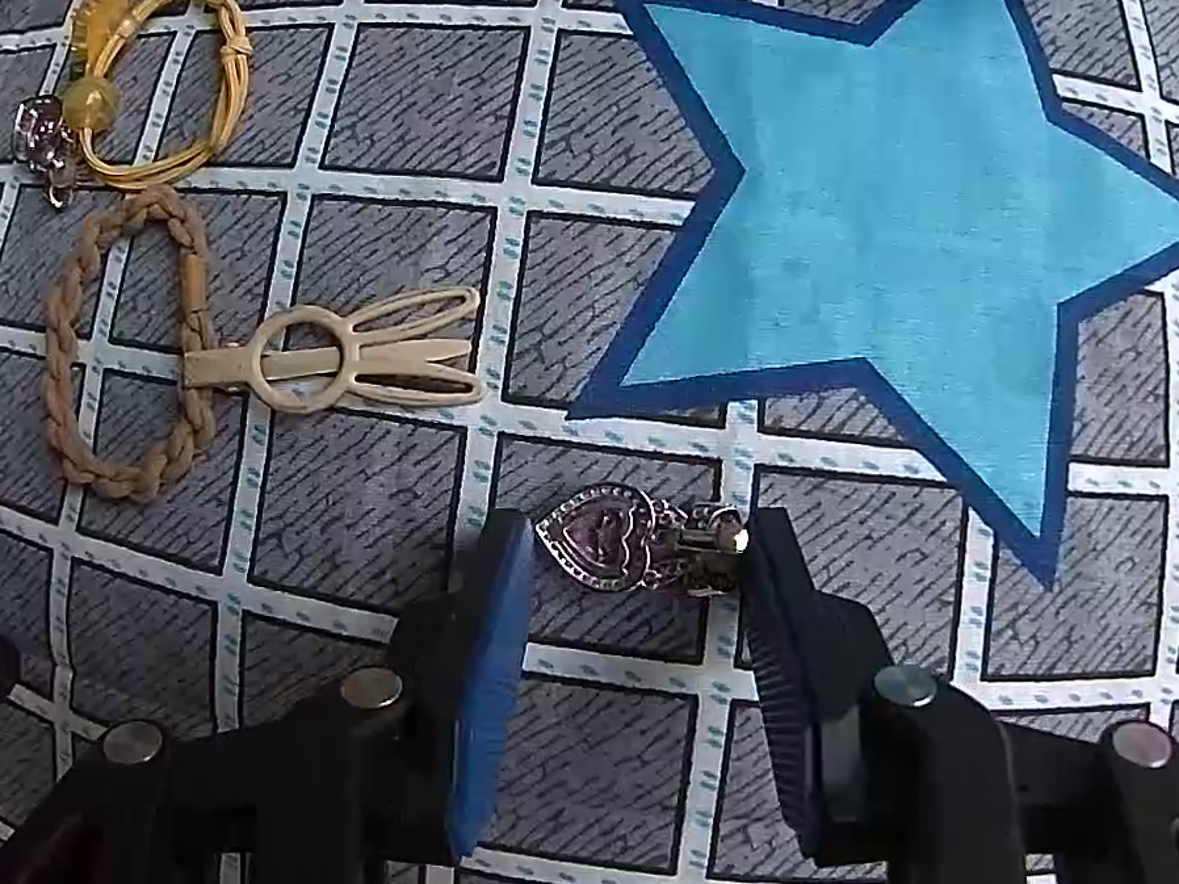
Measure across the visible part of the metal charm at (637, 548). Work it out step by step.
Actual size: about 1.6 cm
Edge pixels: (629, 589), (649, 495)
Apparent size = sqrt((649 - 629)^2 + (589 - 495)^2) = 96 px
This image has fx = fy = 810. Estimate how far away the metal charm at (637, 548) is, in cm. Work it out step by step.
Depth = focal length * actual size / apparent size = 810 * 1.6 / 96 = 13.5 cm
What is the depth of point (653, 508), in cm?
12.8
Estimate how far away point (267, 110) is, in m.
0.151
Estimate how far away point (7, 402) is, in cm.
13.9
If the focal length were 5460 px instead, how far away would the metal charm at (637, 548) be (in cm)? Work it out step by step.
Depth = focal length * actual size / apparent size = 5460 * 1.6 / 96 = 91.0 cm
